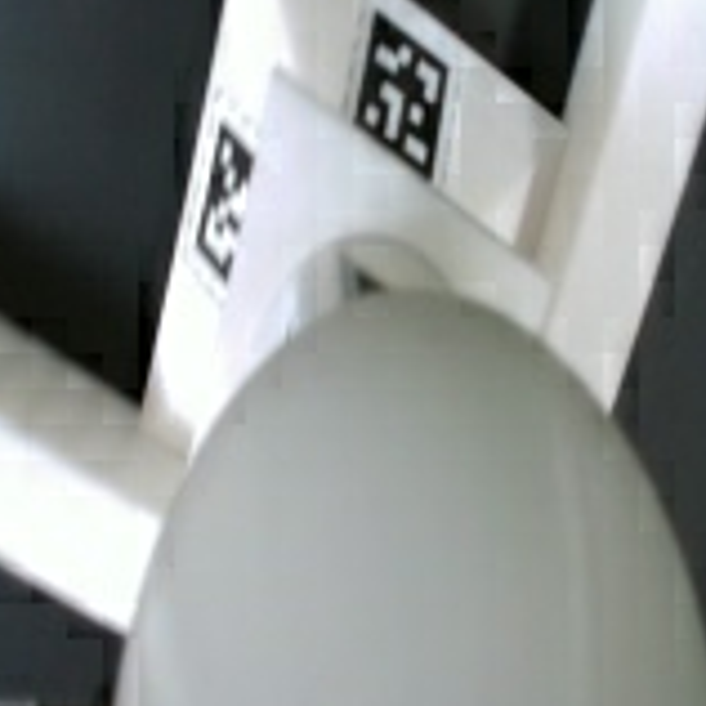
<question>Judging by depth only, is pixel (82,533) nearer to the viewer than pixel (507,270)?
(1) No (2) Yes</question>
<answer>(1) No</answer>
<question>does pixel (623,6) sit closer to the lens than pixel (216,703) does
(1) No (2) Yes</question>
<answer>(1) No</answer>
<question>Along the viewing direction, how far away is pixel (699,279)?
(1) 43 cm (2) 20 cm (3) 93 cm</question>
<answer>(2) 20 cm</answer>
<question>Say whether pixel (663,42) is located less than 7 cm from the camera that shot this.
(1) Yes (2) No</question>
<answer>(2) No</answer>
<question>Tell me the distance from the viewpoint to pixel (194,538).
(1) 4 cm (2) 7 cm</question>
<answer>(2) 7 cm</answer>
